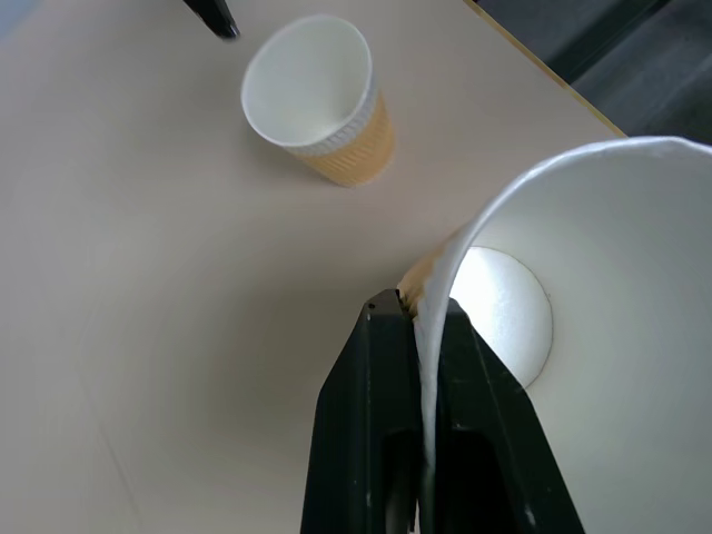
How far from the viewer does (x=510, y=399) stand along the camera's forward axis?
0.063 metres

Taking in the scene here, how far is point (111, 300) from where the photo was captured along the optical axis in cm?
35.7

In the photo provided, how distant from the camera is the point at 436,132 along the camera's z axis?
302 mm

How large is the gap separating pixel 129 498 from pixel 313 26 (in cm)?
34.6

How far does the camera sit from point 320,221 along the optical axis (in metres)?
0.311

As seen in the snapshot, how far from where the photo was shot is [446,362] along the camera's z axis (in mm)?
65

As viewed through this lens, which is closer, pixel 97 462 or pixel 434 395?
pixel 434 395

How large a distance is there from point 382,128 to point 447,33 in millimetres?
111

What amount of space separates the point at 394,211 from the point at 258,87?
4.55 inches

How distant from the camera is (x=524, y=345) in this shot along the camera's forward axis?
15.3cm

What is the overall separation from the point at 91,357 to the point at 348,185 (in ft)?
0.824

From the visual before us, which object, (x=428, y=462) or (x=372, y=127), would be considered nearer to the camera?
(x=428, y=462)

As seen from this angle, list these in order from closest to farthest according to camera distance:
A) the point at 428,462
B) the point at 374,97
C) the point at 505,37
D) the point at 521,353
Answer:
the point at 428,462, the point at 521,353, the point at 374,97, the point at 505,37

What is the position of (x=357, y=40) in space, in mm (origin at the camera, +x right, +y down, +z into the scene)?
(1, -126, 240)

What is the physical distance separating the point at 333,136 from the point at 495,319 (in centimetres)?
13.1

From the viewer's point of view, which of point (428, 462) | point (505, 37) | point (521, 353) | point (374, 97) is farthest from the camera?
point (505, 37)

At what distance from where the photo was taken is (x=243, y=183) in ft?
1.095

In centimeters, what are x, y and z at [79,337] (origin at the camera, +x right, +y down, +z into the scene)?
(-23.0, 5.7, 36.0)

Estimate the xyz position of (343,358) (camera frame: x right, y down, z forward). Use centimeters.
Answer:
(-0.2, 1.4, 6.8)

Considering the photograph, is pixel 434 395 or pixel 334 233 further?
pixel 334 233

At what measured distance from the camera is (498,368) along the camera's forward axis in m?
0.066

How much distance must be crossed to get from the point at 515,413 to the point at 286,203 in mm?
278

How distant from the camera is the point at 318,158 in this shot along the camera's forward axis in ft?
0.839
